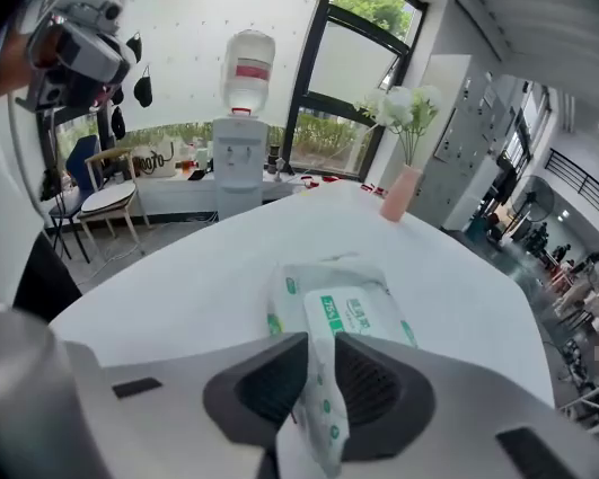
[request] Which object, the vase located at (399, 193) or pixel (296, 114), has more distance to the camera?
[reply] pixel (296, 114)
[request] Depth reading at pixel (261, 163)?
[reply] 1.009 m
[request] What distance separates pixel (441, 123) from the camera?
[reply] 0.879 m
[request] whats closer to the camera pixel (299, 176) or pixel (196, 225)
[reply] pixel (196, 225)
[request] Can you tell how far pixel (193, 309) is from the camera?
[reply] 0.148 m
[request] Along the viewing direction, how far away is pixel (329, 187)?
[reply] 0.462 m
